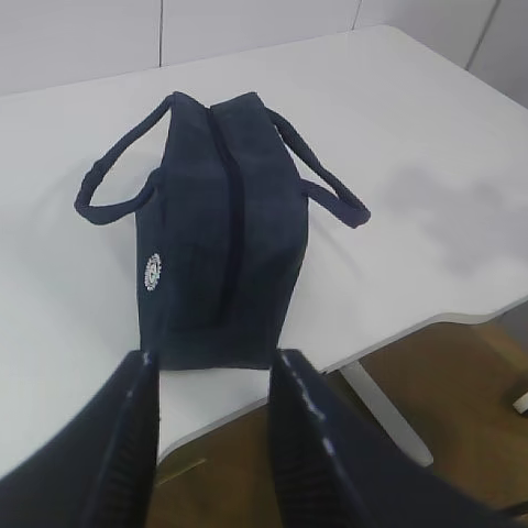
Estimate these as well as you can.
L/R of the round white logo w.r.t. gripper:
left
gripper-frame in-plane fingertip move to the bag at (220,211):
right 0.007 m, then down 0.043 m
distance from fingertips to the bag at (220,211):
0.273 m
